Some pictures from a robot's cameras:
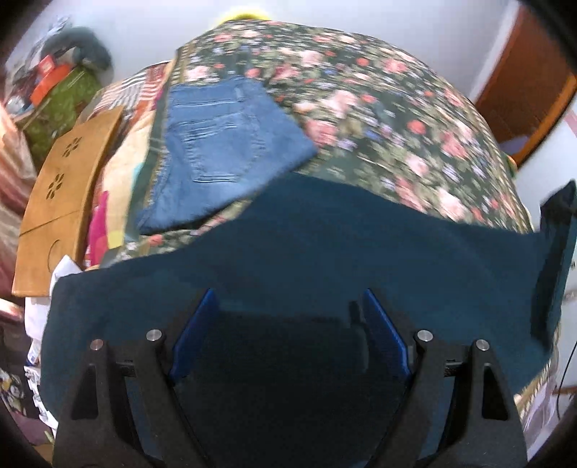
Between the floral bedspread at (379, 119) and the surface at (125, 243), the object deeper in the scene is the floral bedspread at (379, 119).
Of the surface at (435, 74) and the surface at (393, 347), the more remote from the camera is the surface at (435, 74).
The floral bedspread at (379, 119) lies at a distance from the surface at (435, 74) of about 35.9 cm.
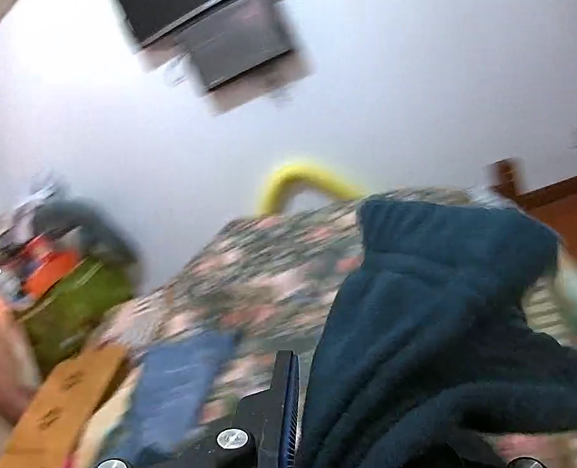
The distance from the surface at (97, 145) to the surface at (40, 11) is 78.3 cm.
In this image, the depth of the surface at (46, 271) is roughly 142.3 cm.
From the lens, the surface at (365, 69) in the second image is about 137.2 cm away.
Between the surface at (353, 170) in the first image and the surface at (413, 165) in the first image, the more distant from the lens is the surface at (413, 165) in the first image.
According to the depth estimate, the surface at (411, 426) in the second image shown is 6.1 cm from the camera.
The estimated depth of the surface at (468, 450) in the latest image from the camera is 6.2 cm.
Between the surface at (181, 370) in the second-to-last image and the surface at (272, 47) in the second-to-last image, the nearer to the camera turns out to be the surface at (181, 370) in the second-to-last image.
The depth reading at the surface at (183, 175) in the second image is 164.3 cm.
